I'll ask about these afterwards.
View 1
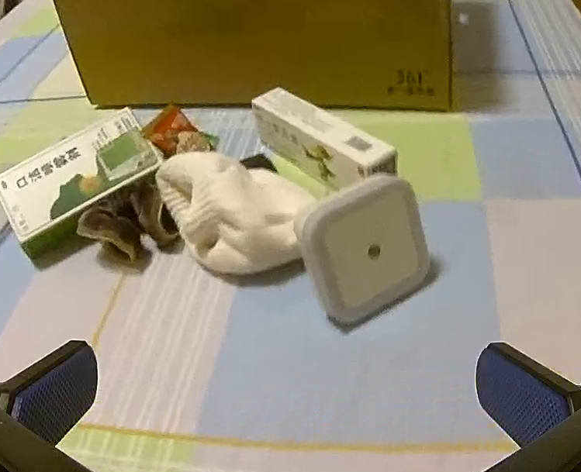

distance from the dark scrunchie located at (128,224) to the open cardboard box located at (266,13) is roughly 19 centimeters
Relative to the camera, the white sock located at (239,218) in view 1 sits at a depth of 32 centimeters.
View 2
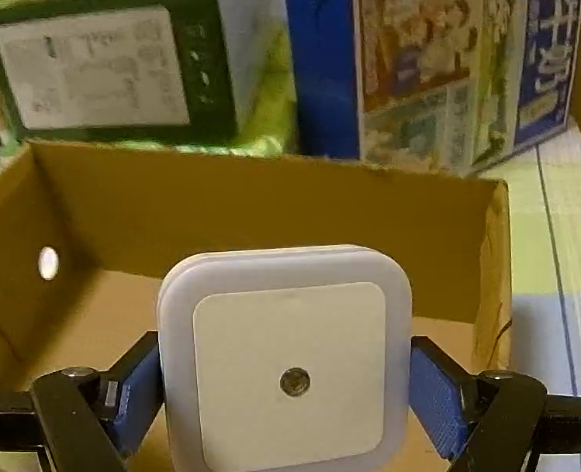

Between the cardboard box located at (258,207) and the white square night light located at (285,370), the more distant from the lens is the cardboard box.
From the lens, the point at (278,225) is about 39 centimeters away.
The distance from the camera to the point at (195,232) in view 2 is 41 centimeters.
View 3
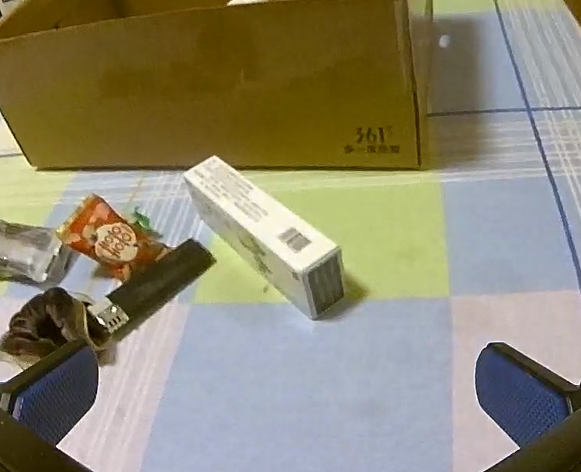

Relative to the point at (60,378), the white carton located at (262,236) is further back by 21 centimeters.
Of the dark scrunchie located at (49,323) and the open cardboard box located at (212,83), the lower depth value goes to the dark scrunchie.
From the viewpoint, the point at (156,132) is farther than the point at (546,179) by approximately 6 centimeters.
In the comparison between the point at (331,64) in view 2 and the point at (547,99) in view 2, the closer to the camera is the point at (331,64) in view 2.
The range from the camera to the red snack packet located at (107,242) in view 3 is 35 centimeters.
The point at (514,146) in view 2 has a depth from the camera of 54 centimeters.
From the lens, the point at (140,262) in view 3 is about 36 centimeters away.
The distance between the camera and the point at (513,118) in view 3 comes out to 41 centimeters.
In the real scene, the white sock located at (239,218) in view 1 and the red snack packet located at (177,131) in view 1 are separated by 12 centimeters, point to point.
